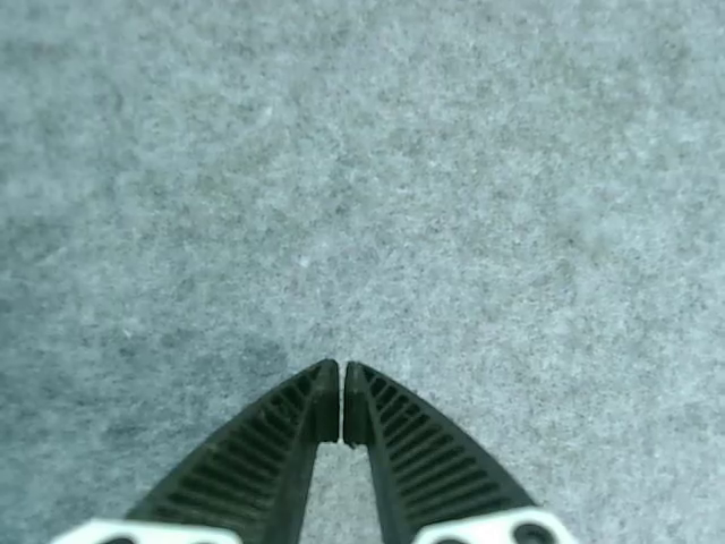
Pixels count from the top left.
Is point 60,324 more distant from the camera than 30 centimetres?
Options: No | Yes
No
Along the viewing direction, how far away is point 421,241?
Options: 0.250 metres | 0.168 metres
0.168 metres
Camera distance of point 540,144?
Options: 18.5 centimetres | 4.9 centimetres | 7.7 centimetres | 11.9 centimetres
18.5 centimetres
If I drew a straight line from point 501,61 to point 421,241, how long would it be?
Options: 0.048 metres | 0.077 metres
0.077 metres
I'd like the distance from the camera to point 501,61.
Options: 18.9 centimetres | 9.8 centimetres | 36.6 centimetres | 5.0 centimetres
18.9 centimetres
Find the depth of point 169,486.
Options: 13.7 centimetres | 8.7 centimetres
8.7 centimetres
